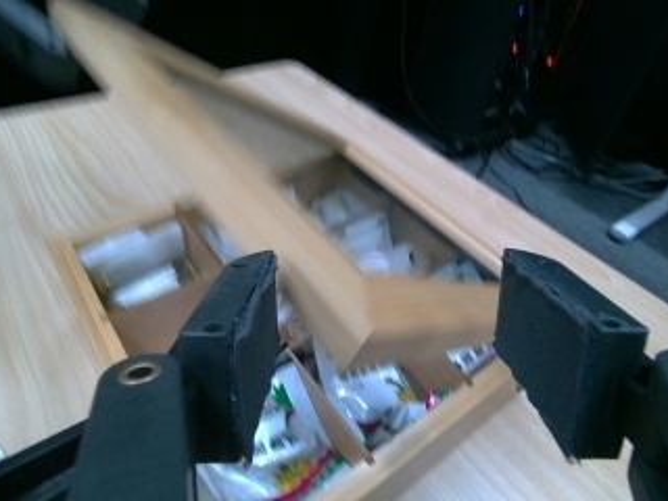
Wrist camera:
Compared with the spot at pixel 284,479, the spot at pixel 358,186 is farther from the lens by 164 mm.
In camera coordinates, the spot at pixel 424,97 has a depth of 1697 mm.
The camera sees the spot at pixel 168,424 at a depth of 55 mm.
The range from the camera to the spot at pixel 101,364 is 306 mm.
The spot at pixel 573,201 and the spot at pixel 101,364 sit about 1799 mm from each other.
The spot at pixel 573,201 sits 1719 mm from the camera.
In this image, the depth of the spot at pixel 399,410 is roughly 237 mm.
